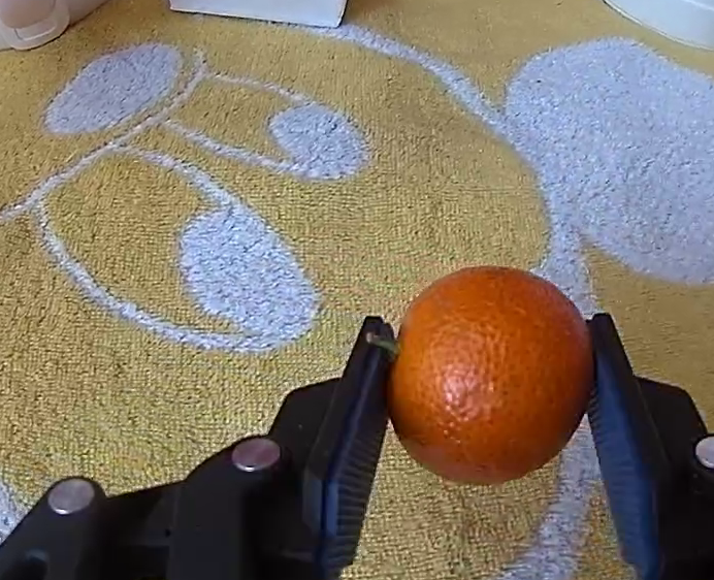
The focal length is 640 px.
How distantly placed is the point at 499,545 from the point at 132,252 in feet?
0.469

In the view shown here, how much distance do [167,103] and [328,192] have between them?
0.085m

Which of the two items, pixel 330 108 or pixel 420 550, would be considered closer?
pixel 420 550

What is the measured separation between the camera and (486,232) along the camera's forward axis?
0.217 m

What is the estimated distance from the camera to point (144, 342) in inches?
7.37

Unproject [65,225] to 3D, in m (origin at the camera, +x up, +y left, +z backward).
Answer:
(0.018, 0.103, -0.205)

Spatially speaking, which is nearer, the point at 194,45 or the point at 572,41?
the point at 194,45

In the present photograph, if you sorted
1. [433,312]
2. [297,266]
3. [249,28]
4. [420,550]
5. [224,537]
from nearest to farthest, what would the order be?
1. [224,537]
2. [433,312]
3. [420,550]
4. [297,266]
5. [249,28]

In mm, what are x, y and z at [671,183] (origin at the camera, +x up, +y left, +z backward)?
(42, -129, -236)

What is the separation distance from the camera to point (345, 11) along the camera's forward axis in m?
0.283

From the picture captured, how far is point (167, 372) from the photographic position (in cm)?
18.3

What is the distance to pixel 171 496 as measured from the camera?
88 millimetres

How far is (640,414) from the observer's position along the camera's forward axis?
0.286ft

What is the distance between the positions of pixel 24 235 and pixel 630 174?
233mm

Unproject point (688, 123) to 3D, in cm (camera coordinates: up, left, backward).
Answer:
(7.4, -15.2, -25.6)

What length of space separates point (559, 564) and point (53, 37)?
30.1 cm

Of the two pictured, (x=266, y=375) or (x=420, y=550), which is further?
(x=266, y=375)

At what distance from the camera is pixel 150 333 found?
18.9 cm

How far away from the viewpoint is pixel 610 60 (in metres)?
0.283

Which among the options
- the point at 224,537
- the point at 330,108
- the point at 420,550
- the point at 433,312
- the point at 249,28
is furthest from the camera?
the point at 249,28

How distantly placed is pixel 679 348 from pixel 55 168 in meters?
0.231

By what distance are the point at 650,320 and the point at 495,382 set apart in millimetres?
127

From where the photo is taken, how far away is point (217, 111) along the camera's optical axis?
242 mm
